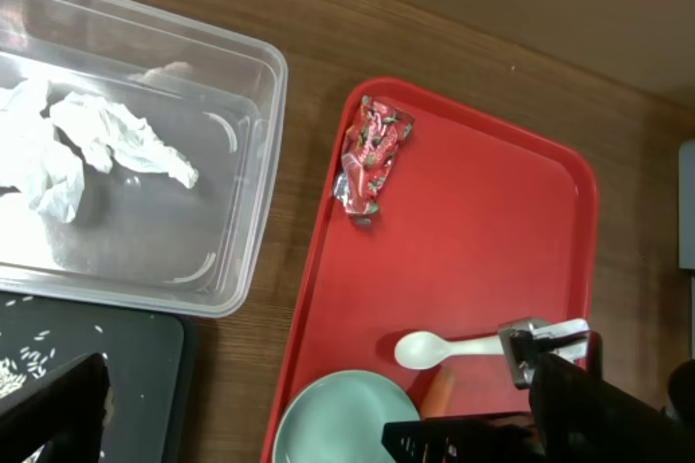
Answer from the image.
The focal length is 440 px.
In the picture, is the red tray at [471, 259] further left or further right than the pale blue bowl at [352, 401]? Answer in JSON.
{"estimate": "right"}

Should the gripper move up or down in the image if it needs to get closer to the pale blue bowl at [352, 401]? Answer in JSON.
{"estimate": "down"}

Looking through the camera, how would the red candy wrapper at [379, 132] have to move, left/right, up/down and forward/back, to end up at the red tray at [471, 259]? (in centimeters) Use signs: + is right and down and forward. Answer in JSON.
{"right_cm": 9.5, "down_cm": 12.0, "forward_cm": 2.6}

